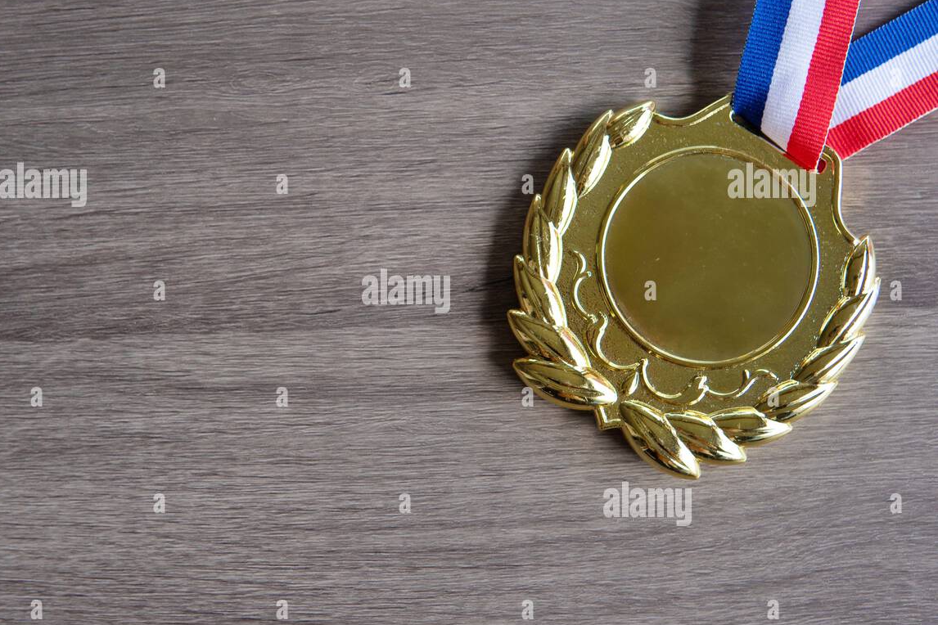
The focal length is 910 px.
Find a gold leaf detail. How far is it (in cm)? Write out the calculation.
Pixel: (565, 384)
Endpoints: (513, 366), (615, 398)
Size in pixels = √((615 - 513)² + (398 - 366)²) = 107 px
Real size ≈ 2.1 cm
Depth = focal length × real size / size in pixels = 910 × 2.1 / 107 = 17.9 cm
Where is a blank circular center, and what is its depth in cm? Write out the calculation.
Pixel: (707, 259)
Endpoints: (614, 208), (799, 310)
Size in pixels = √((799 - 614)² + (310 - 208)²) = 211 px
Real size ≈ 4.2 cm
Depth = focal length × real size / size in pixels = 910 × 4.2 / 211 = 18.1 cm
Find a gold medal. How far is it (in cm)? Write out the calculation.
Pixel: (688, 285)
Endpoints: (547, 183), (832, 388)
Size in pixels = √((832 - 547)² + (388 - 183)²) = 351 px
Real size ≈ 6.9 cm
Depth = focal length × real size / size in pixels = 910 × 6.9 / 351 = 17.9 cm
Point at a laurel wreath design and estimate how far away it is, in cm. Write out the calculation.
Pixel: (593, 388)
Endpoints: (525, 239), (796, 417)
Size in pixels = √((796 - 525)² + (417 - 239)²) = 324 px
Real size ≈ 6.4 cm
Depth = focal length × real size / size in pixels = 910 × 6.4 / 324 = 18.0 cm
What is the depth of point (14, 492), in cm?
19.1
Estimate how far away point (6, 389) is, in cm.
19.0
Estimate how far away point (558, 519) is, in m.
0.188
